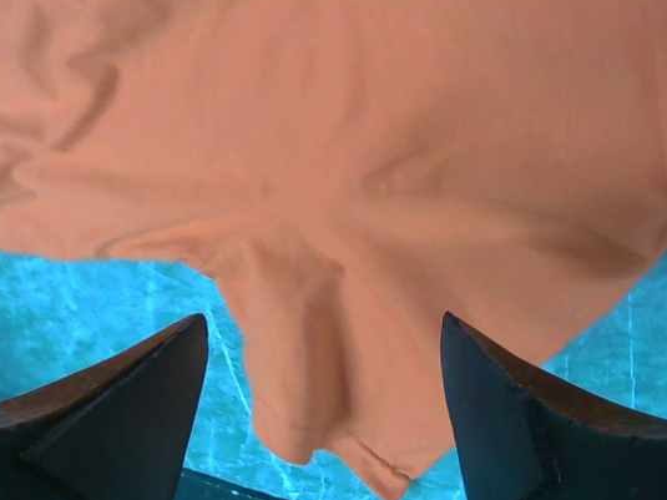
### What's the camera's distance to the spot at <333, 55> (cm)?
Around 18.8 centimeters

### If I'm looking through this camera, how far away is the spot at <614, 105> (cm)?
Around 15.3 centimeters

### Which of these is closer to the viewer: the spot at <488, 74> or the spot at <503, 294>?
The spot at <488, 74>

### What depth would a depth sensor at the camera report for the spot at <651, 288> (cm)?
Around 16.8 centimeters

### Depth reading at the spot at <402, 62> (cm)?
Around 17.8 centimeters

